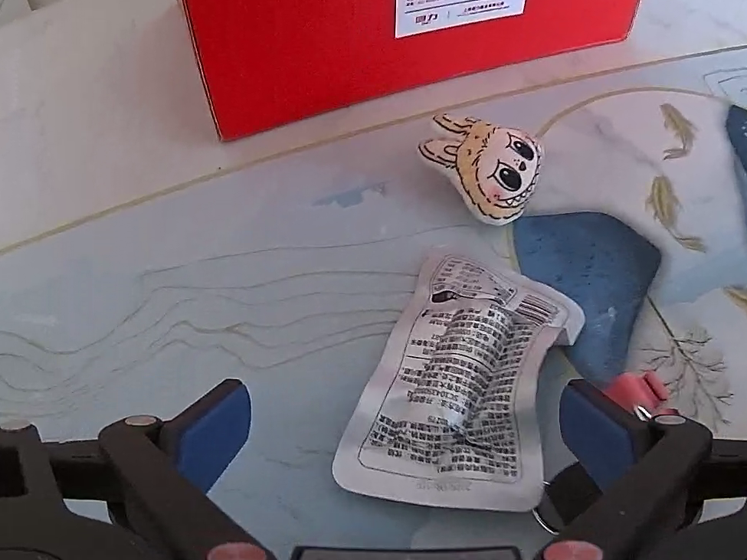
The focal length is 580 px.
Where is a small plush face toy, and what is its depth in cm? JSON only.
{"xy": [489, 177], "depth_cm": 24.1}
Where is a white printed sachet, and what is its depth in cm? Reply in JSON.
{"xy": [457, 392], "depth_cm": 18.9}
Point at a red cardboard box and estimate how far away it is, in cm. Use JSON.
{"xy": [412, 23], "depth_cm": 27.8}
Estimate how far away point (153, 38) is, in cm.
36.5
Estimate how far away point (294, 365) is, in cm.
21.4
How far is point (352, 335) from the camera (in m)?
0.222
